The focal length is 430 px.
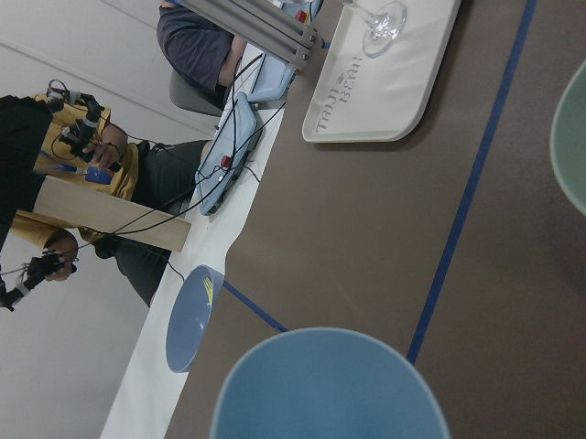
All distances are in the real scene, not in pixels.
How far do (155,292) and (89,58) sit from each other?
1.488 meters

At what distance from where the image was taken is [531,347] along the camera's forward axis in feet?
0.887

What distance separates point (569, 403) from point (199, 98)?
153.3 cm

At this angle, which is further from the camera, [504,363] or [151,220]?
[151,220]

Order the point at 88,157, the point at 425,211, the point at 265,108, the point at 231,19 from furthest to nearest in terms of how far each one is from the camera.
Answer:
the point at 88,157 → the point at 265,108 → the point at 231,19 → the point at 425,211

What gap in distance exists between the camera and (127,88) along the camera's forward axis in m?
2.324

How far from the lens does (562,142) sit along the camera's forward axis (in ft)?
0.787

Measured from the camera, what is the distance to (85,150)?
127.9cm

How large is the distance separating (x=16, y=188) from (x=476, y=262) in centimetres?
109.2

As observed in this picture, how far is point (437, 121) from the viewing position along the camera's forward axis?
1.320 ft

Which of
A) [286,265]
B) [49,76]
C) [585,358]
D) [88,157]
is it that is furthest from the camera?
[49,76]

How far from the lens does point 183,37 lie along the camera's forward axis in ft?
4.673

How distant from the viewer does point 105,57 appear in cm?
225.2

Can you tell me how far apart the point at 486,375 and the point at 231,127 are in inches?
37.53

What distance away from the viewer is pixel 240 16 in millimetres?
613

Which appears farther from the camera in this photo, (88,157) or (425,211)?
(88,157)

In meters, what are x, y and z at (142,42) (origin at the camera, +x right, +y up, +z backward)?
(-0.828, 0.985, -2.331)

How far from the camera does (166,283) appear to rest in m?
1.276

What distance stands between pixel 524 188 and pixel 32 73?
7.927 ft

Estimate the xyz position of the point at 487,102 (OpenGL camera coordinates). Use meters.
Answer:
(0.164, 0.101, -0.360)

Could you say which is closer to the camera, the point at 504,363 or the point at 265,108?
the point at 504,363

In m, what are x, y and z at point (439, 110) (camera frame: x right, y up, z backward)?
(0.139, 0.106, -0.403)

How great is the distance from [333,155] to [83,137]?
962 millimetres
